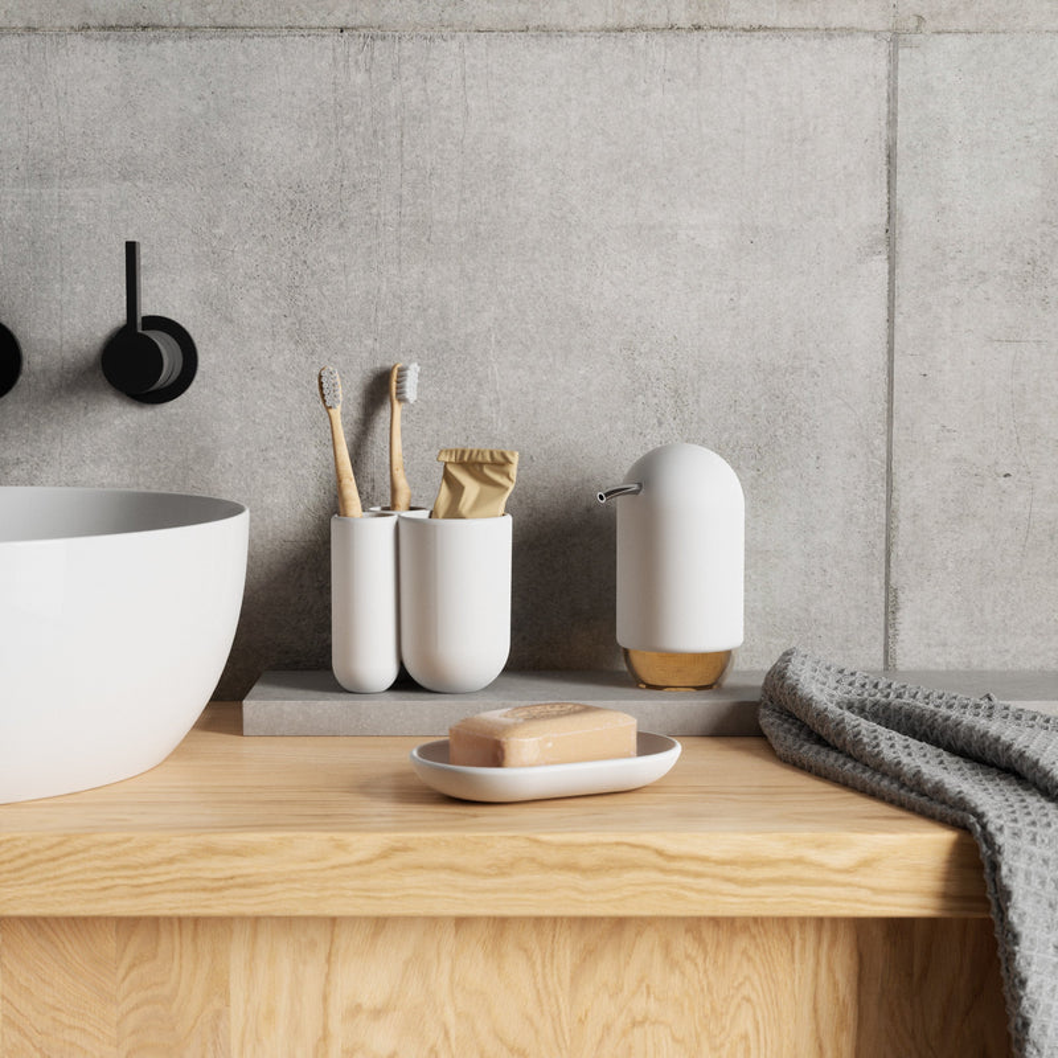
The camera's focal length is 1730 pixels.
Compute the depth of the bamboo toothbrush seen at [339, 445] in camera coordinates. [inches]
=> About 45.1 in.
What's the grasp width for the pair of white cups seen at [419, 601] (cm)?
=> Best guess: 11.4 cm.
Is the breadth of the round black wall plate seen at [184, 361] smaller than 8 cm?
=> Yep.
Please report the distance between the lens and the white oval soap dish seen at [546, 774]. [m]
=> Its depth is about 0.950 m.
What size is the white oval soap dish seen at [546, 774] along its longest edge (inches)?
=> Around 5.5 in long.
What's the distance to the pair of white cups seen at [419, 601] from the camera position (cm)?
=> Roughly 109.9 cm.
